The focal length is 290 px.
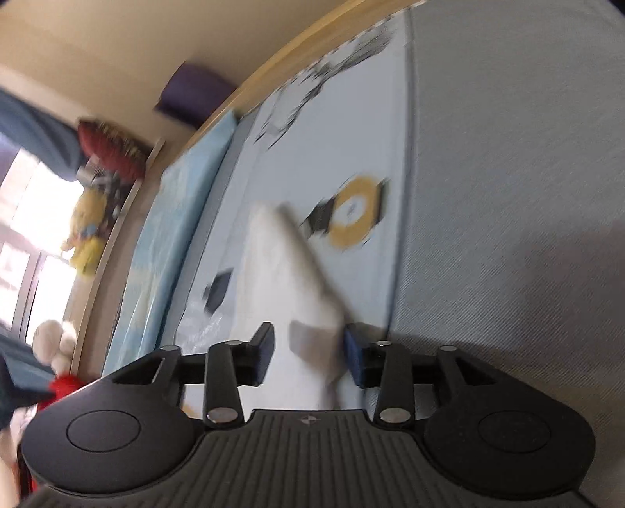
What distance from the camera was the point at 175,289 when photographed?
46.6 centimetres

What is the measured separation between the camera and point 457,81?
17.5 cm

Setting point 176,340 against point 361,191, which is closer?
point 361,191

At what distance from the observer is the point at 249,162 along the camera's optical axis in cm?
42.2

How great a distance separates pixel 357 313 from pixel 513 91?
7.23 inches

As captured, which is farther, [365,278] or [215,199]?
[215,199]

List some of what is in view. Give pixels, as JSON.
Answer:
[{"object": "white garment", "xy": [281, 266]}]

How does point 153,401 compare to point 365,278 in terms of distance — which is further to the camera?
point 365,278

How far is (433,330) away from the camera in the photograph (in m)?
0.134

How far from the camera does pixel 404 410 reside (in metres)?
0.059

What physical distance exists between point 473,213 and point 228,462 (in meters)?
0.154

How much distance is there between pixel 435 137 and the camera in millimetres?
175

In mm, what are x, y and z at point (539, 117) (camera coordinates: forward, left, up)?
(117, -136, 86)

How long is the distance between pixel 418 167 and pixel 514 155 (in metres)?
0.067

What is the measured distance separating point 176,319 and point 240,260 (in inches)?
7.23

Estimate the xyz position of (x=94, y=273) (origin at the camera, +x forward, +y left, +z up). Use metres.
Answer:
(0.923, 0.844, -0.039)

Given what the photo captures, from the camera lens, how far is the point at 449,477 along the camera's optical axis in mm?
38

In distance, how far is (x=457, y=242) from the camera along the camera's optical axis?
0.463ft
